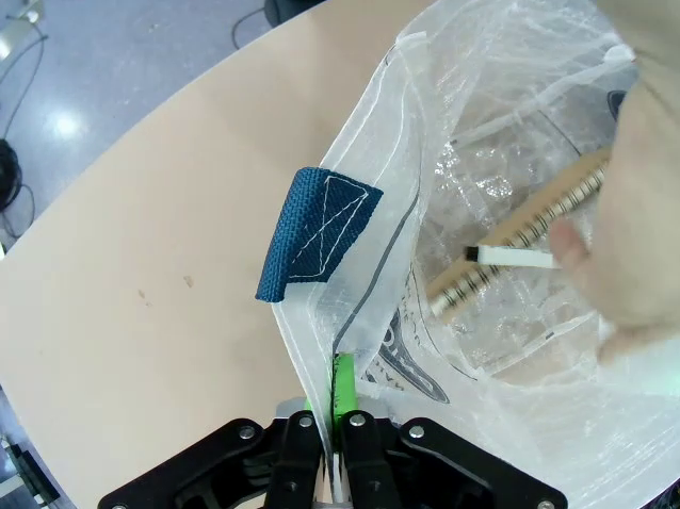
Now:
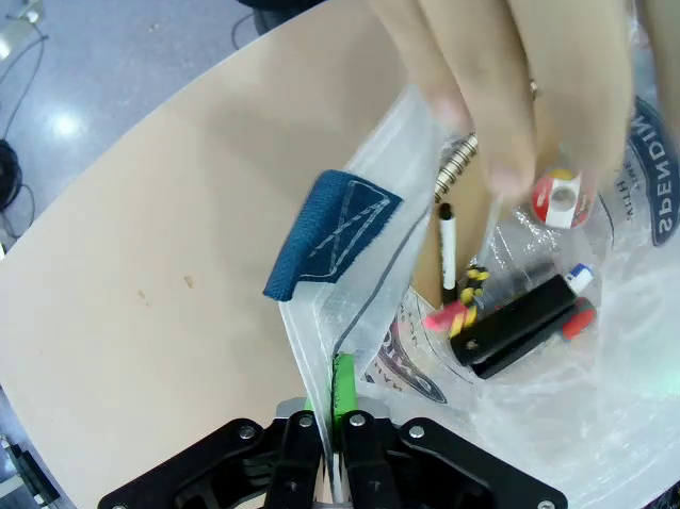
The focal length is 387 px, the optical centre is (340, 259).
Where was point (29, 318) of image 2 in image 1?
[28, 319]
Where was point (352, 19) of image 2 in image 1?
[352, 18]
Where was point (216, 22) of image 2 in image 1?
[217, 22]
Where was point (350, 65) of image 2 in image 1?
[350, 64]
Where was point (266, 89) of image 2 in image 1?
[267, 89]
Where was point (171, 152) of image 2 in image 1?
[171, 152]
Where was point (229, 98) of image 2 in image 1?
[229, 97]
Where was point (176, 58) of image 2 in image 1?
[176, 57]
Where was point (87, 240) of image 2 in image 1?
[87, 240]
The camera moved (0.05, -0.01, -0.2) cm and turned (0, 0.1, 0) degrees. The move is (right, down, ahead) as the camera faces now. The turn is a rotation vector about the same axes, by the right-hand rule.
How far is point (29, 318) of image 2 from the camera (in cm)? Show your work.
In image 1: (28, 319)
Lens distortion: too large to triangulate
Depth by eye ≈ 38.1 cm
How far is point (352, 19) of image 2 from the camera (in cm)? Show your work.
In image 1: (352, 18)
Lens distortion: too large to triangulate
Depth by eye ≈ 37.5 cm
